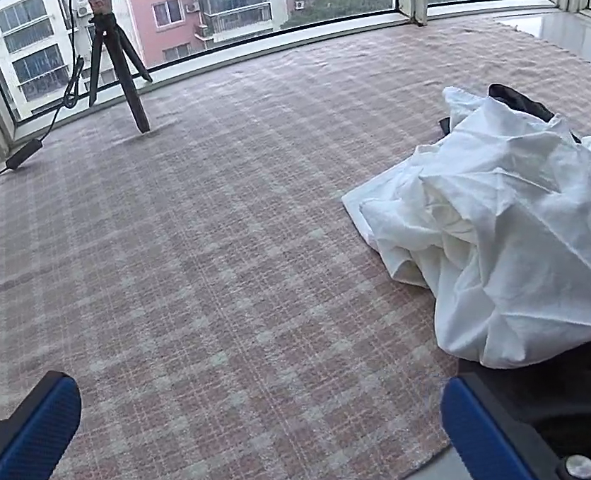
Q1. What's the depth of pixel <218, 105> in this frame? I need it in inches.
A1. 24.9 inches or so.

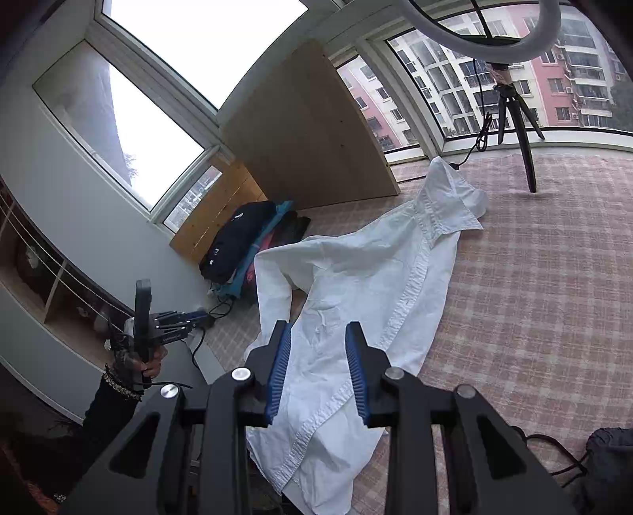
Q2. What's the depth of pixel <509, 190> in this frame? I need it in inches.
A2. 12.5 inches or so.

